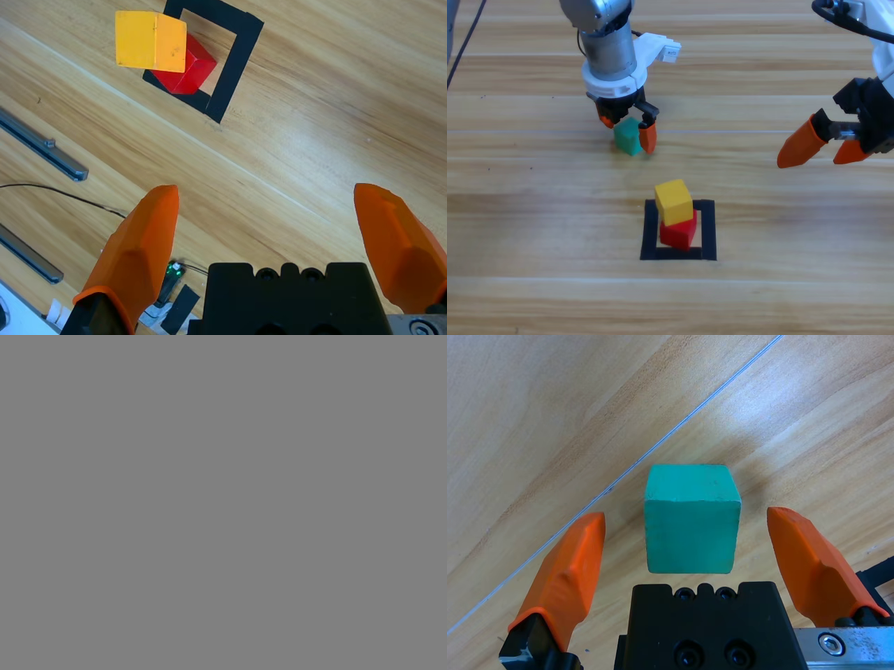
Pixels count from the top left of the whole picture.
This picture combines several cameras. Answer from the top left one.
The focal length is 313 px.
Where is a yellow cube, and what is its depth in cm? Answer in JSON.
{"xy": [150, 39], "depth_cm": 22.8}
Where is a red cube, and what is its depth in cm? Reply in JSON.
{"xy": [187, 69], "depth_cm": 26.7}
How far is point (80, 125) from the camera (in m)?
0.381
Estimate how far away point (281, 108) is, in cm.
28.8
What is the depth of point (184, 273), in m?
0.380
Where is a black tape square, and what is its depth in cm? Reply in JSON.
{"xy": [235, 53], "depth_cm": 29.0}
